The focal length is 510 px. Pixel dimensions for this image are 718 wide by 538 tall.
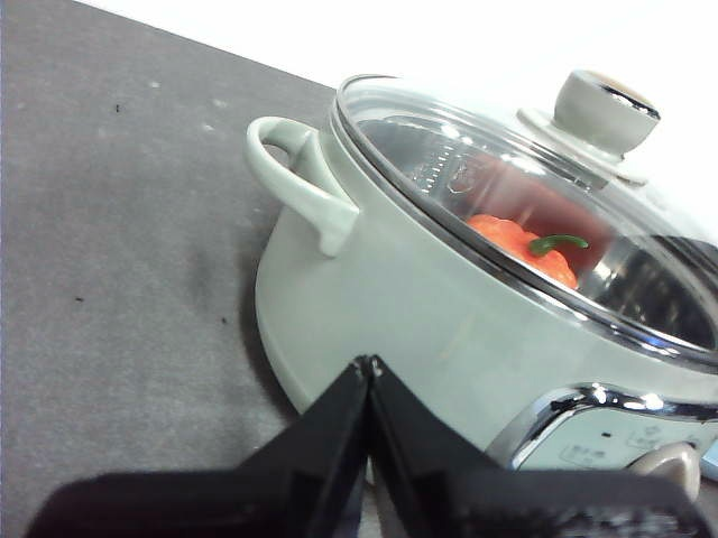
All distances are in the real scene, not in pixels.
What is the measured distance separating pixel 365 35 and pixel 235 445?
0.691 metres

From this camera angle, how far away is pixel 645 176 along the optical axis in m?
0.233

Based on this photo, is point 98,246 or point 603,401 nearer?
point 603,401

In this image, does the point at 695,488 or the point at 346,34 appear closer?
the point at 695,488

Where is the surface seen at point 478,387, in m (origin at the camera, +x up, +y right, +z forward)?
(-0.043, 0.041, 0.187)

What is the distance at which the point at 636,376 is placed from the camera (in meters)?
0.176

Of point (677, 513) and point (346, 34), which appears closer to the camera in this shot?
point (677, 513)

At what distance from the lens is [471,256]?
0.575 feet

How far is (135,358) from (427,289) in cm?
15.7

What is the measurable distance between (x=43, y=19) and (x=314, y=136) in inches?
18.59

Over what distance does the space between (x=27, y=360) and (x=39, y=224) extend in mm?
103

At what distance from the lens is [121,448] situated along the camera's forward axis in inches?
8.48

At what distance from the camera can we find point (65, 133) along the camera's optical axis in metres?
0.381

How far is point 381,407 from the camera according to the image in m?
0.100

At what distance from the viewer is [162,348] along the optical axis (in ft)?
0.870

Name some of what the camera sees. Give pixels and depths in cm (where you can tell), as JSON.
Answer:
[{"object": "orange-red pumpkin", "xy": [518, 243], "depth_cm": 29.0}, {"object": "lid", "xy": [527, 213]}, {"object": "steamer", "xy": [404, 324], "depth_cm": 19.2}]

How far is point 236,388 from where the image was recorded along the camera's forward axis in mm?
265

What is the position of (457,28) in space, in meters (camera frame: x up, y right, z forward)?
(0.384, 0.142, 0.812)
